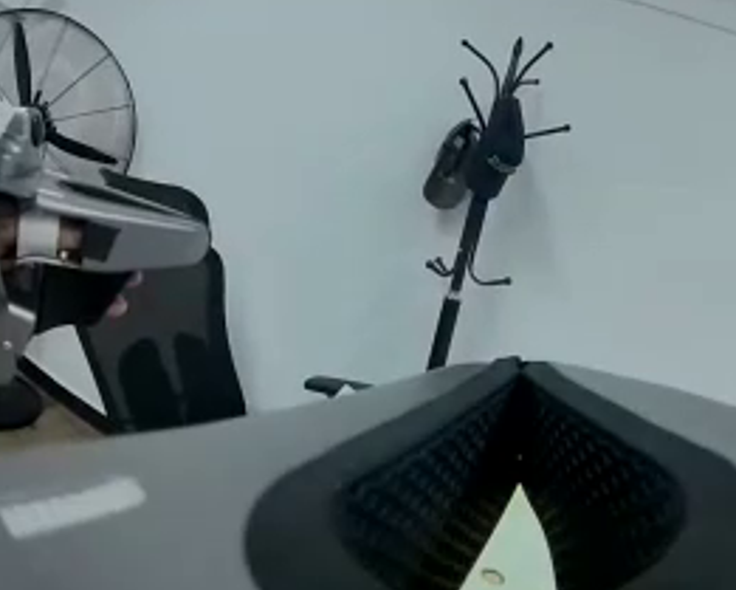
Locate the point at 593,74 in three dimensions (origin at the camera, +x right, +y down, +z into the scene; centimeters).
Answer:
(69.4, -68.5, 109.0)

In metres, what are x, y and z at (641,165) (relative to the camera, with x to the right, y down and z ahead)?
(0.830, -0.370, 1.081)

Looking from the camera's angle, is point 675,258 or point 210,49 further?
point 210,49

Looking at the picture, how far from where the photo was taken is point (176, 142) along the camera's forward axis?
5.020 ft

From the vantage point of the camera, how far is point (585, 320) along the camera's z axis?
119.0 centimetres

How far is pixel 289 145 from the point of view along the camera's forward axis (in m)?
1.40

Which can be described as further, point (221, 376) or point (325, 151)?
point (325, 151)

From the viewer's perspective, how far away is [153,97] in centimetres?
155.2

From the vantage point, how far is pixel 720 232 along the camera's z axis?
102.9cm

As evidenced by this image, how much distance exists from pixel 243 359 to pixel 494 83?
118.8 cm

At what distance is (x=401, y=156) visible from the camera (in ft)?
4.25

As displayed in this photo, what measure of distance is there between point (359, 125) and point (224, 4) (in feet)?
2.57

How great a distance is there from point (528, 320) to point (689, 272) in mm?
536

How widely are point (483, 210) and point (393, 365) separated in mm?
567

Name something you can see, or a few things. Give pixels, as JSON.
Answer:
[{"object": "pale green box", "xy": [500, 563]}]

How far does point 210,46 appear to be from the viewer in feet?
4.81

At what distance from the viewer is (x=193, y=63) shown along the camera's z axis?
4.890 ft

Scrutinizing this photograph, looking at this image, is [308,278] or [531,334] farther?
[308,278]
